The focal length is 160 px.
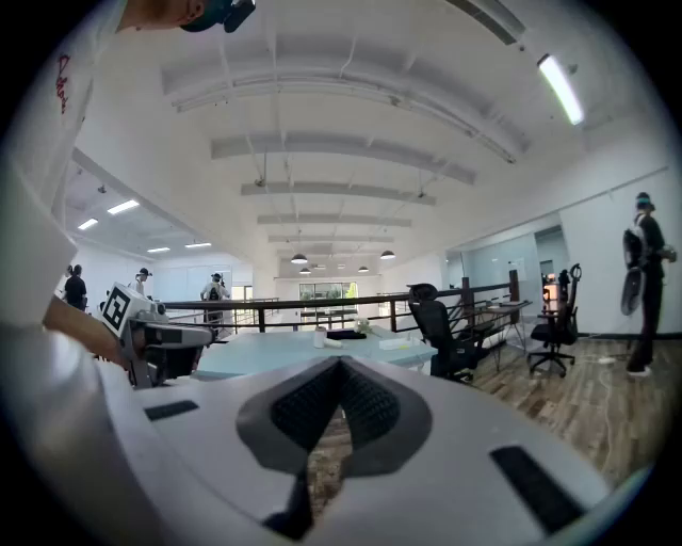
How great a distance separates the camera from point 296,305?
156.2 centimetres

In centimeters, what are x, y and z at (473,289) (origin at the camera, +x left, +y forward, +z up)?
(-195.6, 205.4, -23.5)

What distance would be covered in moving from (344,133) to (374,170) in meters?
1.23

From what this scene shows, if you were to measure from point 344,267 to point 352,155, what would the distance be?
4.22 metres

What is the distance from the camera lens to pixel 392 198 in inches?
168.33

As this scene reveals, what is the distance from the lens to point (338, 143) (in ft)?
7.98

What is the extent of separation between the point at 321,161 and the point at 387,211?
3.06 metres

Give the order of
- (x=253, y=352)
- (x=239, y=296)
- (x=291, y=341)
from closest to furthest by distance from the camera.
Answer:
(x=253, y=352) < (x=291, y=341) < (x=239, y=296)

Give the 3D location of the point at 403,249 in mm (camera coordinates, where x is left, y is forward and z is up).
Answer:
(-2497, 6591, 1071)

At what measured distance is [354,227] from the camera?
5903 millimetres

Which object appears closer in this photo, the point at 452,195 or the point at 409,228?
the point at 452,195

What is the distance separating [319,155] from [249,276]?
14.896ft

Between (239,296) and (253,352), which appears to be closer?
(253,352)

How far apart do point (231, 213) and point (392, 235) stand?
576.5cm

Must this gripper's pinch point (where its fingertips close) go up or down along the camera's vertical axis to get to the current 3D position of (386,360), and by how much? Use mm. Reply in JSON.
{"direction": "down", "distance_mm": 338}

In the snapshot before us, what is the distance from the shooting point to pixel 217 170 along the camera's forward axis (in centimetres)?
256.6

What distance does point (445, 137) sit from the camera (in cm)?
209.7

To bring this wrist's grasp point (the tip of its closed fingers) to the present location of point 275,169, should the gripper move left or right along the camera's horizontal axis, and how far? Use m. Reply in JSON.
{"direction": "left", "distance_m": 1.513}

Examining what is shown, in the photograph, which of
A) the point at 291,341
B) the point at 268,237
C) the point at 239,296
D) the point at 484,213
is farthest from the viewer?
the point at 268,237

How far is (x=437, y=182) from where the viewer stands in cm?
356.5

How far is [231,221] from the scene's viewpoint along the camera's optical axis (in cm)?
358.4

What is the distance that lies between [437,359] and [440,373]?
0.14 m

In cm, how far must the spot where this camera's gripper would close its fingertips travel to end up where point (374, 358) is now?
69.4

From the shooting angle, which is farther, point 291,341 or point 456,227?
point 456,227

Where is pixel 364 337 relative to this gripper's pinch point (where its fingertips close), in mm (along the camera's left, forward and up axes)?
(-146, 957, -386)

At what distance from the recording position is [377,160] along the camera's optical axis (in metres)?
2.88

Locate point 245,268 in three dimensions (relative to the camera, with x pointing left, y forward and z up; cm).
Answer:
(355.2, 521.3, 21.0)
